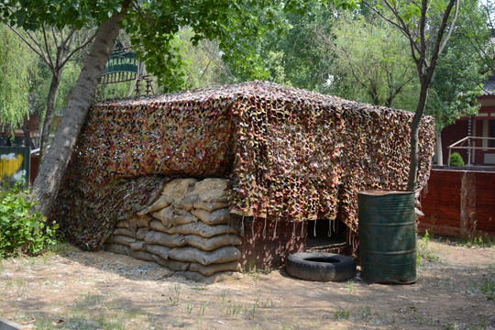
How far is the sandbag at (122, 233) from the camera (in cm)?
773.0
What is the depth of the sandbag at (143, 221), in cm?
744.5
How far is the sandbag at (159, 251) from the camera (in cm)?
705.3
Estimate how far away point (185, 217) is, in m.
6.77
